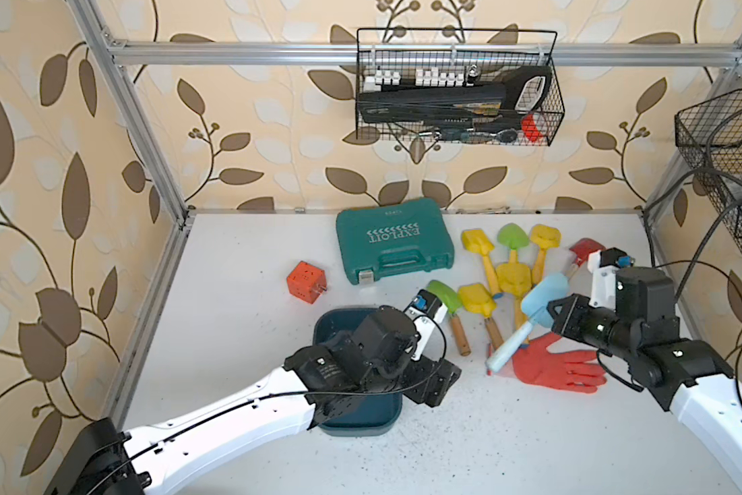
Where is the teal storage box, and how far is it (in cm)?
(377, 414), 83.7 cm
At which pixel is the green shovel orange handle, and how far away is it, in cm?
(511, 236), 117.2 cm
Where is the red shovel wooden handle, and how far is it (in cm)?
(583, 247), 114.1 cm
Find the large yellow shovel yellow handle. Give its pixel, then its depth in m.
(514, 280), 1.053 m
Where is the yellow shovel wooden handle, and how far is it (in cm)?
(545, 238), 115.5 cm
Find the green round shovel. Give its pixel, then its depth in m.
(450, 297), 1.051 m
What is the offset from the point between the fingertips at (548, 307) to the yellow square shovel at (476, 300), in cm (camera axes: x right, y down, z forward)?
-8.2, 0.5, 20.7
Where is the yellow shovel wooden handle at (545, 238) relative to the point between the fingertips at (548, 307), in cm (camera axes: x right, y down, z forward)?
10.3, -12.9, 33.6
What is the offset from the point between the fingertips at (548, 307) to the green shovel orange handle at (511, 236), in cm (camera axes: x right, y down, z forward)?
2.7, -13.5, 35.3
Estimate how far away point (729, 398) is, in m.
0.51
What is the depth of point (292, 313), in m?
1.04
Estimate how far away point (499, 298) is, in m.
1.06
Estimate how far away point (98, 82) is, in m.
0.95
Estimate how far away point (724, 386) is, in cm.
52.8
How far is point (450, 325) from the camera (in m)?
1.01
